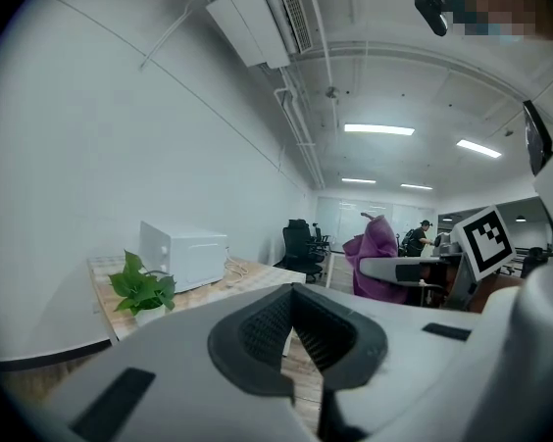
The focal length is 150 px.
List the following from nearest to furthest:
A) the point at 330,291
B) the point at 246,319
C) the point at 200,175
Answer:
the point at 246,319, the point at 330,291, the point at 200,175

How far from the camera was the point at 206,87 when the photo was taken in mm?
1087

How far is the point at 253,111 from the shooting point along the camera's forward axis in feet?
6.07

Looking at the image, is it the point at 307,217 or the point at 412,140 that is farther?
the point at 307,217

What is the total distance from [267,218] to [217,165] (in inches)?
56.58

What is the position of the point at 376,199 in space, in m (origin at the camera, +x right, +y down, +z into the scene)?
(3.640, -0.770, 4.706)

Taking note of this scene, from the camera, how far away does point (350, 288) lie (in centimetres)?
240.1

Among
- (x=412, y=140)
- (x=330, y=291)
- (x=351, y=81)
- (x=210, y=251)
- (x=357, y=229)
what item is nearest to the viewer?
(x=330, y=291)

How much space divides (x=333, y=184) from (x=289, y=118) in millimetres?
3903

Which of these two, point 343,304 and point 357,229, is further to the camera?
point 357,229

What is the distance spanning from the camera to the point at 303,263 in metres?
2.40

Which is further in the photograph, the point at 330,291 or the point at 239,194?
the point at 239,194

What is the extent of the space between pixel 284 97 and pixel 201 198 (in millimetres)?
1816

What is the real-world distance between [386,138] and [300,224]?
3.35 metres

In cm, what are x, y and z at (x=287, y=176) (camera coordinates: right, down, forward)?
(25.8, -103.9, 336.9)

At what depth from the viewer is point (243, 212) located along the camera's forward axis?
207.4 centimetres

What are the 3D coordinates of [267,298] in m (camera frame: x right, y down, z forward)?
(-0.006, 0.049, 0.089)

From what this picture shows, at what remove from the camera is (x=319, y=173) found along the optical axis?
14.135ft

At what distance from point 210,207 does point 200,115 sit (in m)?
0.93

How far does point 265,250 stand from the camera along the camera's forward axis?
2841 mm

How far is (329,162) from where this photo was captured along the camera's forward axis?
5017mm

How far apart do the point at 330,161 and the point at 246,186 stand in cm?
417.8

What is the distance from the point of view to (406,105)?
1.75m
